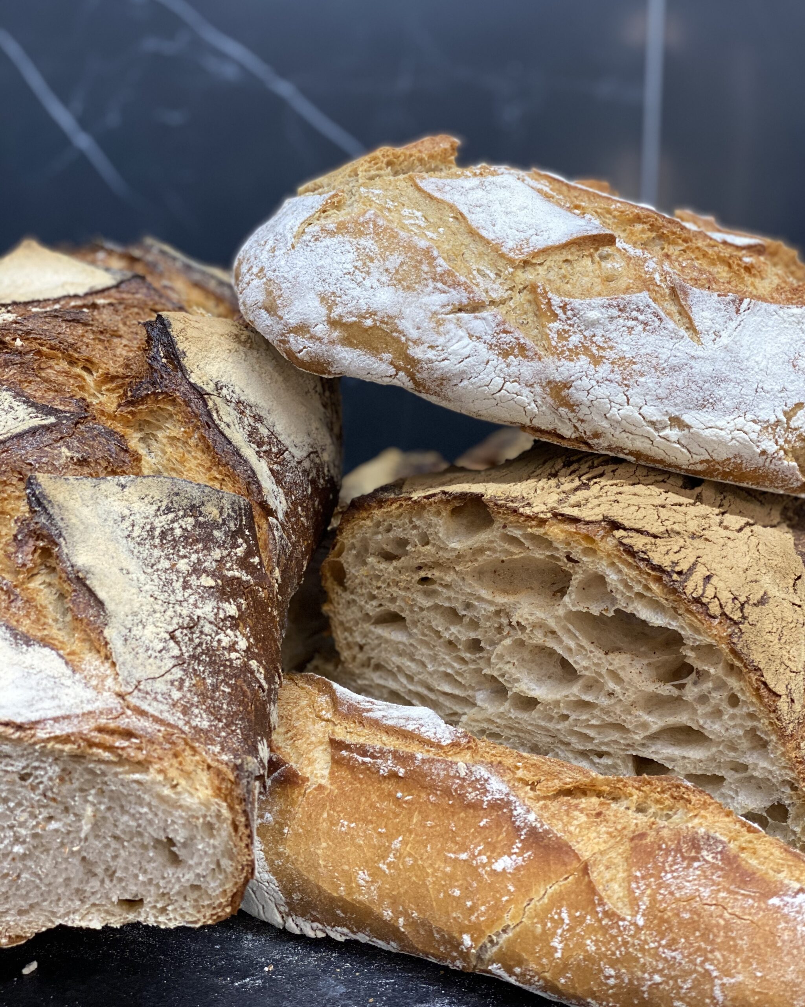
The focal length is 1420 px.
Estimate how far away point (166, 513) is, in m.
0.37
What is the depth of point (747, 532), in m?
0.40
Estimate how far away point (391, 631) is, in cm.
42.6
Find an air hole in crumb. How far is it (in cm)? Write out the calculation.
Position in the image: (631, 637)
Endpoints: (568, 615), (679, 655)
Apparent size = sqrt((679 - 568)^2 + (655 - 615)^2) = 118 px
Physical size ≈ 3.3 cm
Distance from the camera = focal length * physical size / apparent size = 1420 * 3.3 / 118 = 39.7 cm
